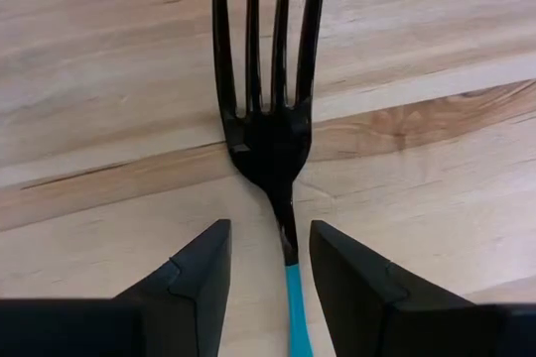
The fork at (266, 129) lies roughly 1.5 inches from the fingertips.
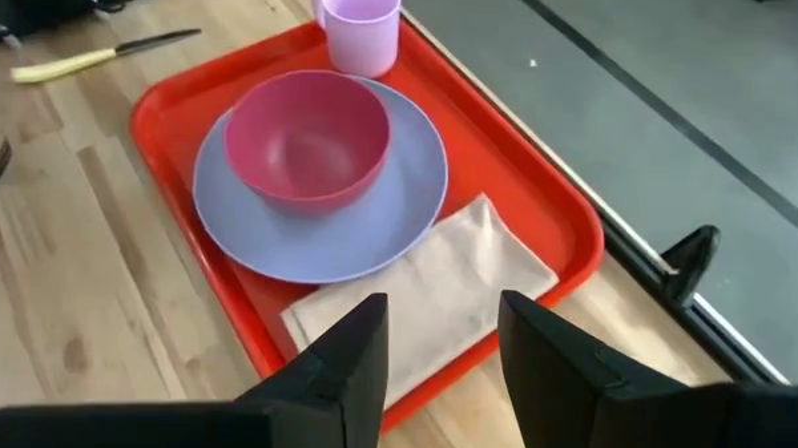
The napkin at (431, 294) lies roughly 11.9 inches from the fingertips.
